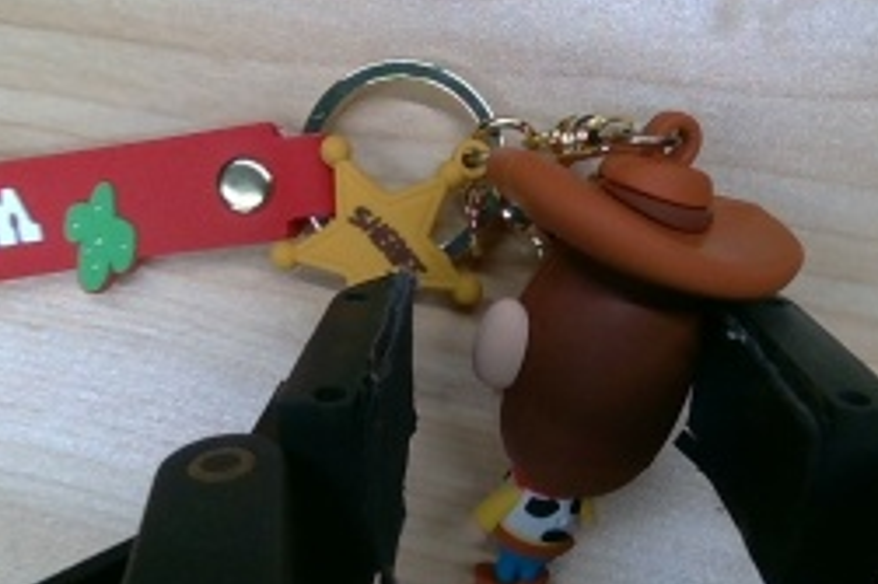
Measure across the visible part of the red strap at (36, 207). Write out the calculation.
Real size ≈ 1.6 cm
Opposite edges: (29, 158), (46, 272)
Size in pixels = √((46 − 29)² + (272 − 158)²) = 115 px
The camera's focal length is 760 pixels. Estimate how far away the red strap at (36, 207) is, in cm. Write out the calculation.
Depth = focal length × real size / size in pixels = 760 × 1.6 / 115 = 10.6 cm
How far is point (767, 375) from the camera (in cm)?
7.8
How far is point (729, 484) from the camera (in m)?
0.087
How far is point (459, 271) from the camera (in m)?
0.094
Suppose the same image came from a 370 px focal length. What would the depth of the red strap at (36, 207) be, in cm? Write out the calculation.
Depth = focal length × real size / size in pixels = 370 × 1.6 / 115 = 5.1 cm
